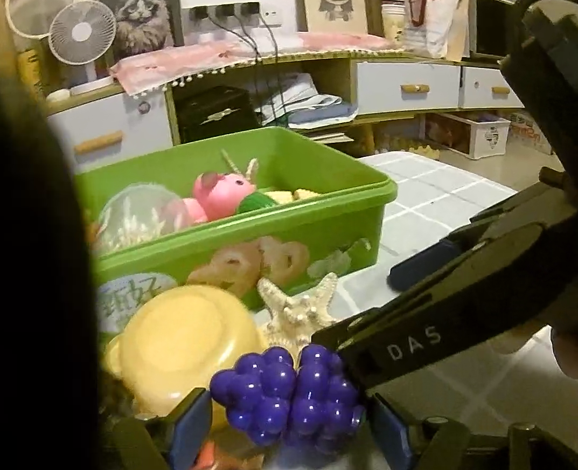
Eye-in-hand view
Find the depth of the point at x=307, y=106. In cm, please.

110.1 cm.

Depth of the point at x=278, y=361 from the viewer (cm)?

13.7 cm.

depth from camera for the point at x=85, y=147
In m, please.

0.867 m.

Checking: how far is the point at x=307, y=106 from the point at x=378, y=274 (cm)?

92.5 cm.

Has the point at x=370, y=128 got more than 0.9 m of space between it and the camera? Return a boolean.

True

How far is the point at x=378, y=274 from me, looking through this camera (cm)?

26.4 cm.

